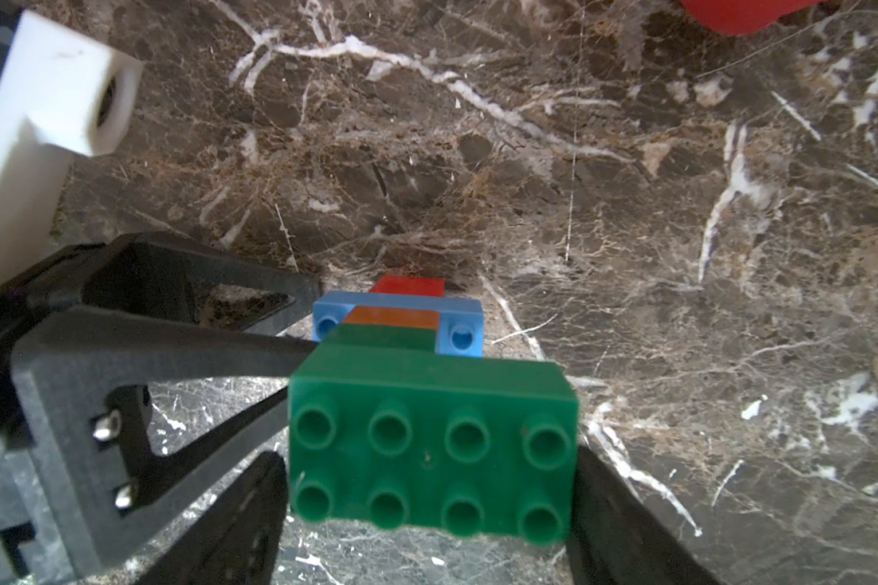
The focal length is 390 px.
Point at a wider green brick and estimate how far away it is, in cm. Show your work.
Position in the image: (427, 439)
Endpoints: (290, 428), (575, 456)
Size in the image = √((575 − 290)² + (456 − 428)²) = 286 px
True size ≈ 6.0 cm
Distance from the camera = focal length × true size ÷ size in the image = 390 × 6.0 ÷ 286 = 8.2 cm
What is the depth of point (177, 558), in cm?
6.1
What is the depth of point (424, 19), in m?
0.185
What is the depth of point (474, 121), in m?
0.189
